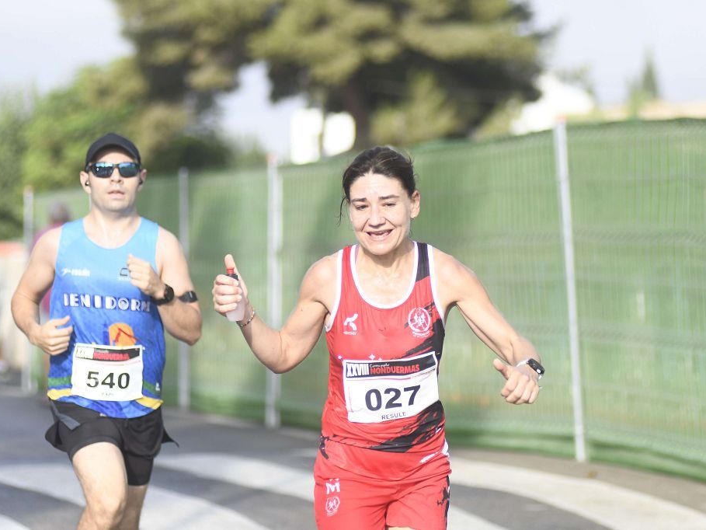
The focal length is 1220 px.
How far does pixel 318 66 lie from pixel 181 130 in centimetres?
840

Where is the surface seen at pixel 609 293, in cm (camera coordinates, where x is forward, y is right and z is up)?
(911, 191, -21)

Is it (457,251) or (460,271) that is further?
(457,251)

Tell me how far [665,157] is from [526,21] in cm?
3555

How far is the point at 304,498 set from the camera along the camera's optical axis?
8.14 m

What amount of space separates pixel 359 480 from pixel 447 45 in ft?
116

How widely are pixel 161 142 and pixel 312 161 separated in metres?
33.5

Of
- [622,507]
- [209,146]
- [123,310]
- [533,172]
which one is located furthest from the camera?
[209,146]

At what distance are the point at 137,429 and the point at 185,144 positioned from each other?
44.1 metres

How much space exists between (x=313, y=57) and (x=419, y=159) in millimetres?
28454

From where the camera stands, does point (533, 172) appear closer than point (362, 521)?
No

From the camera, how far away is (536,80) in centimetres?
4504

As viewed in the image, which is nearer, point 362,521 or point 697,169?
point 362,521

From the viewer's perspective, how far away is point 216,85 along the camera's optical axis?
4114 cm

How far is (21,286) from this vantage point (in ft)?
18.8

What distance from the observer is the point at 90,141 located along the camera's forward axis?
1906 inches

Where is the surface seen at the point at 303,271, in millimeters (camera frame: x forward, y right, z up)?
(11863, -484, -64)

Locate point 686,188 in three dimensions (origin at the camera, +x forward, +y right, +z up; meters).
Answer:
(8.31, 2.26, 0.52)

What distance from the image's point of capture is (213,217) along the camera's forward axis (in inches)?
525

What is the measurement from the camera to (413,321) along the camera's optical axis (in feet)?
14.7

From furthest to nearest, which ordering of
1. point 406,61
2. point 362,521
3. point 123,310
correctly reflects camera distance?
point 406,61, point 123,310, point 362,521

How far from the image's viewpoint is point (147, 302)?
5.64 metres

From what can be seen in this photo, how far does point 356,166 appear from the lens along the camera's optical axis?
4559 millimetres
